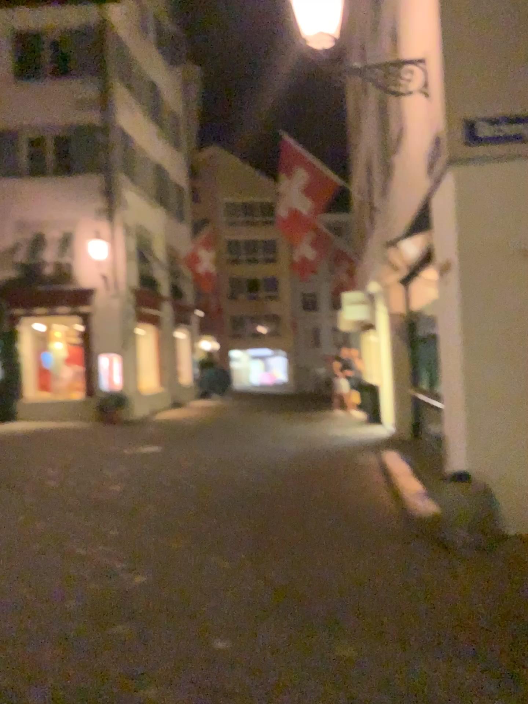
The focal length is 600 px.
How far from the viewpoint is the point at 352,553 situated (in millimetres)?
4359

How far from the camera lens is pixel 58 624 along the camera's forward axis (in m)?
3.41

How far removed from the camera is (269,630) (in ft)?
10.7

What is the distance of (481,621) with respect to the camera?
3.30 m

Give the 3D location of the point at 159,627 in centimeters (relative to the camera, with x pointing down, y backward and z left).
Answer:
(158, -334, 58)

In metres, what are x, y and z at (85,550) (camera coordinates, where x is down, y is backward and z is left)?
(1.59, -4.62, 1.38)

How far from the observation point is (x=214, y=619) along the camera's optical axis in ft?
11.2

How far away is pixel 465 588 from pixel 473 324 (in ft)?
6.63

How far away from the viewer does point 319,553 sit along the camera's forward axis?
4.39 m

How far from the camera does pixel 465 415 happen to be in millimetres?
4781

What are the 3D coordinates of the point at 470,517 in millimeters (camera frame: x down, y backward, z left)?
(1317, -4547, -1583)

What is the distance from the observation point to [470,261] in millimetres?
4836

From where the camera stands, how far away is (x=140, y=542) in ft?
15.7

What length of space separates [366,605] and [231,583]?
91 cm
